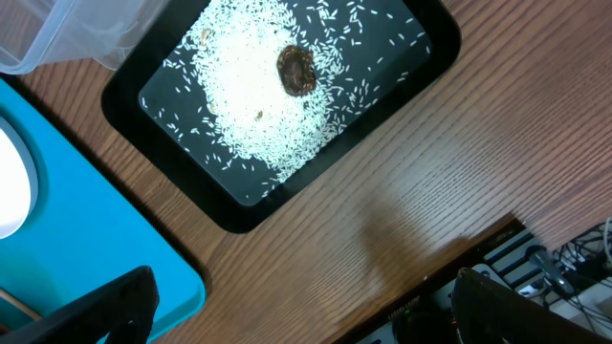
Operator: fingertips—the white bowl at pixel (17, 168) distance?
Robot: My estimate: 41.4 centimeters.
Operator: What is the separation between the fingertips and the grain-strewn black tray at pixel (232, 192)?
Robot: I'd put it at 25.9 centimeters.
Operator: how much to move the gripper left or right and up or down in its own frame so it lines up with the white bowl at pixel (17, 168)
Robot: Go 32.7 centimeters left and 7.2 centimeters down.
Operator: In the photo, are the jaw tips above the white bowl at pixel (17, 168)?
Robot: No.
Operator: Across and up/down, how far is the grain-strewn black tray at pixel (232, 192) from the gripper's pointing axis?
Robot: Move 7.9 centimeters left and 9.3 centimeters down.
